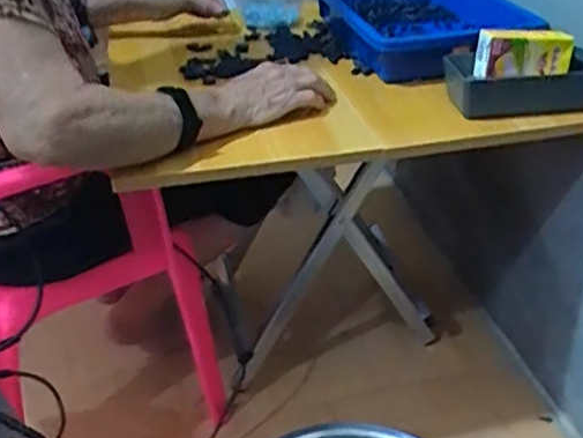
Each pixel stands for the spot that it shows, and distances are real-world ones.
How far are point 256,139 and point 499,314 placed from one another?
627 millimetres

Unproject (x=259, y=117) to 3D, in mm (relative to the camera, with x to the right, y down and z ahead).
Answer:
(-38, -120, 817)

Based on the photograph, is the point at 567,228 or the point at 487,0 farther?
the point at 487,0

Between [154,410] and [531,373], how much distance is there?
0.624m

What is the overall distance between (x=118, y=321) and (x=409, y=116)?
623 millimetres

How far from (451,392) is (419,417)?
0.070 metres

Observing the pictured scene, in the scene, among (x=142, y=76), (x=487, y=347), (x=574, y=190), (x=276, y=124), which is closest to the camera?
(x=276, y=124)

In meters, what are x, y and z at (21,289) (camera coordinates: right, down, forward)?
(-0.354, 0.092, 0.917)

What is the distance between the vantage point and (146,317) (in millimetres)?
1192

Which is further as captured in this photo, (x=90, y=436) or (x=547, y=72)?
(x=90, y=436)

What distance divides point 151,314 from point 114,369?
135 mm

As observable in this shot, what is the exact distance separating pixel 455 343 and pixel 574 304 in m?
0.286

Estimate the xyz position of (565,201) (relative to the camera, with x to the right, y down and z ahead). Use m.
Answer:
(0.387, -0.024, 0.974)

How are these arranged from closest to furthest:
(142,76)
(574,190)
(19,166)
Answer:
1. (19,166)
2. (574,190)
3. (142,76)

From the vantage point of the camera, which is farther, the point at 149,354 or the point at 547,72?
the point at 149,354

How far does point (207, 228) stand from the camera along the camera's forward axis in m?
1.055

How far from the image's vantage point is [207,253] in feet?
3.684

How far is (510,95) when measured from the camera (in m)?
0.832

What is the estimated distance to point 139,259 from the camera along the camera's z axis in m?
0.956

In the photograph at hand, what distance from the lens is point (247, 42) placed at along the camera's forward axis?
42.52 inches

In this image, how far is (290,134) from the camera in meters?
0.837

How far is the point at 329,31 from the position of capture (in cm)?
108.6

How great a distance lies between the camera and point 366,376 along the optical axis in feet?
3.957
